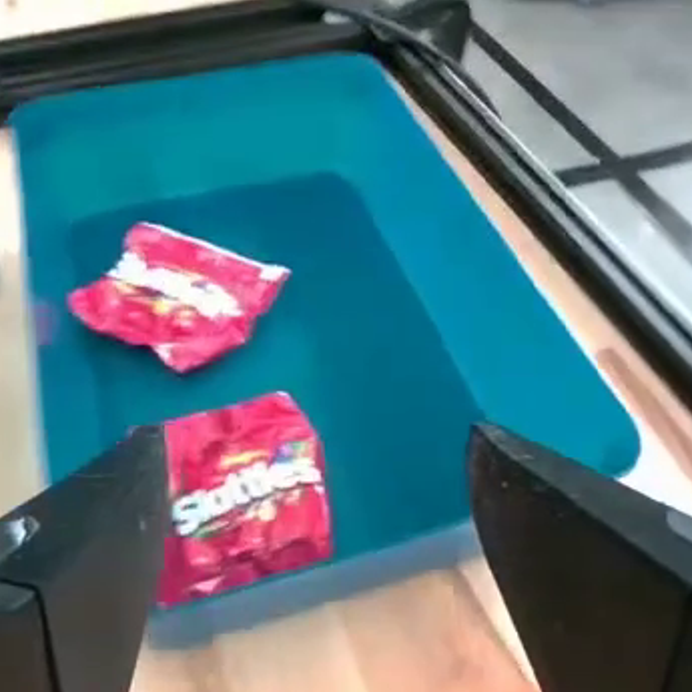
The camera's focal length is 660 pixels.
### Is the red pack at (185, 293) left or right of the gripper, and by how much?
About 2.0 in to the left, I think.

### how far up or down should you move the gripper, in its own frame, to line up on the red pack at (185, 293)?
It's 1.0 in down.

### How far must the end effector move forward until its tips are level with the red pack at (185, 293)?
7.7 in along the approach axis.

